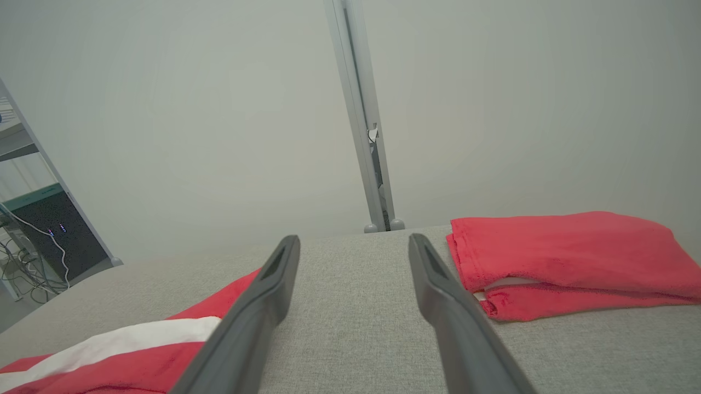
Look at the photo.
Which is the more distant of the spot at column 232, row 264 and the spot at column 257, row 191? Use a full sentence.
Of the spot at column 232, row 264 and the spot at column 257, row 191, the one sitting further away is the spot at column 257, row 191.
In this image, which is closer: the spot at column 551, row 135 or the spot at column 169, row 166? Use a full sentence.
Measured from the camera, the closer of the spot at column 551, row 135 and the spot at column 169, row 166 is the spot at column 551, row 135.
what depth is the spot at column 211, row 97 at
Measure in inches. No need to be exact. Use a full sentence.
The camera is separated from the spot at column 211, row 97 by 26 inches.
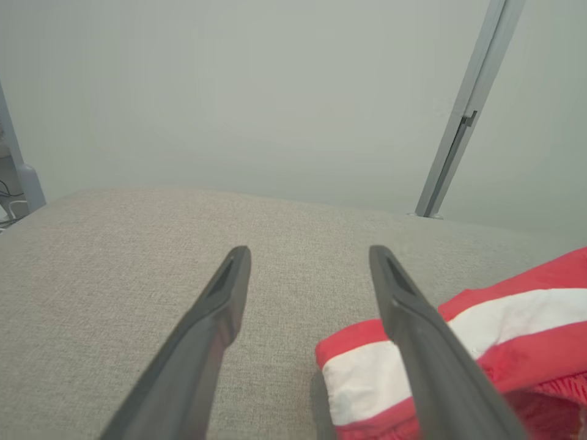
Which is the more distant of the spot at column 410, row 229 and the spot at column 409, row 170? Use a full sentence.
Of the spot at column 410, row 229 and the spot at column 409, row 170, the one sitting further away is the spot at column 409, row 170.
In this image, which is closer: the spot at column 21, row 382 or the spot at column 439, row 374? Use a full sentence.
Measured from the camera, the closer of the spot at column 21, row 382 and the spot at column 439, row 374 is the spot at column 439, row 374.
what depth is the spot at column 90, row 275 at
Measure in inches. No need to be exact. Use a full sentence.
The camera is separated from the spot at column 90, row 275 by 11 inches.
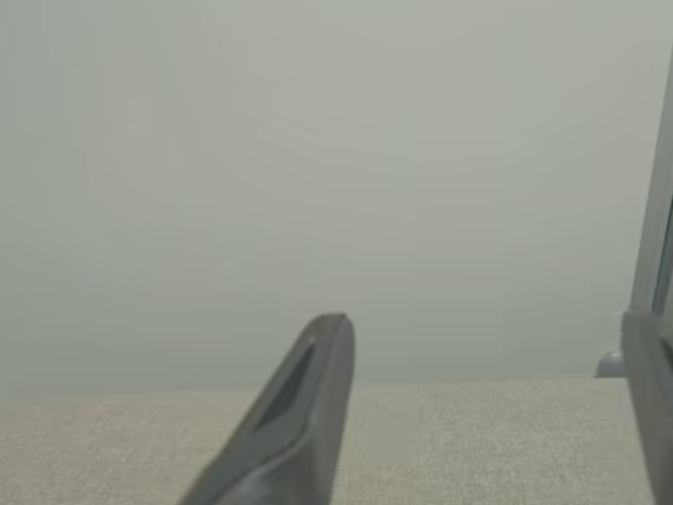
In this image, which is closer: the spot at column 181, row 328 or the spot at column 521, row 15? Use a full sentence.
Measured from the camera, the closer of the spot at column 181, row 328 and the spot at column 521, row 15 is the spot at column 521, row 15.
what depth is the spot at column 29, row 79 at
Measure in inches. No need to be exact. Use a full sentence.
The camera is separated from the spot at column 29, row 79 by 25 inches.
